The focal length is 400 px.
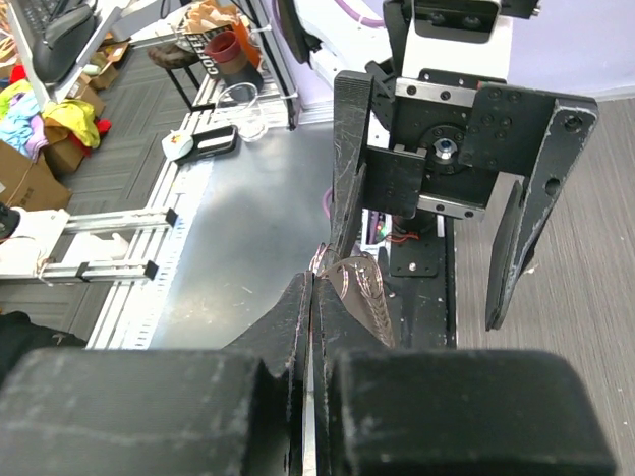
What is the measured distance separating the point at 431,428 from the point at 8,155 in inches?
95.49

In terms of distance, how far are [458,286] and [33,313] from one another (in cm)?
202.6

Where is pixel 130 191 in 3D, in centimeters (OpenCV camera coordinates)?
(-97.2, -24.2, 206.8)

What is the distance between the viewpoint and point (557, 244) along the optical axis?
1.790ft

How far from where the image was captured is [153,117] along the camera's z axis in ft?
7.824

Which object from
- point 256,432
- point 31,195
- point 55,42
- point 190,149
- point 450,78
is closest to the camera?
point 256,432

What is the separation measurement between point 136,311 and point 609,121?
83.9 cm

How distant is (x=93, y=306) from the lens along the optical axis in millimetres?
1766

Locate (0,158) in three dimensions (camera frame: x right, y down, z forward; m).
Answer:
(-1.490, -0.376, 1.857)

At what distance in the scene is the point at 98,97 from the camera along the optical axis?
261.1 cm

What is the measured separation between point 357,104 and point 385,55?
181 millimetres

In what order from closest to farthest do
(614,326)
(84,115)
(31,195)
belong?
(614,326) → (31,195) → (84,115)

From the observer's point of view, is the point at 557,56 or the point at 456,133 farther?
the point at 557,56

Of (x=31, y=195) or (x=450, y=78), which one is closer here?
(x=450, y=78)

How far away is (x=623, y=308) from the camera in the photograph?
48.2 cm

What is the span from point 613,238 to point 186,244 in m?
0.671

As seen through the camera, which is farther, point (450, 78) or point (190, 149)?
point (190, 149)

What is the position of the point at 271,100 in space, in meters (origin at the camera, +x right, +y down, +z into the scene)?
(-0.104, -0.310, 0.891)

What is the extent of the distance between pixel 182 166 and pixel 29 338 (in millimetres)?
444

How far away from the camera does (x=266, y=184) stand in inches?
29.88

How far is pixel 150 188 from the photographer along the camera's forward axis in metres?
2.028

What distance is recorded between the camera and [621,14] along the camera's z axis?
0.588 meters

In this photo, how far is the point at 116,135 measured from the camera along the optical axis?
240.2 cm
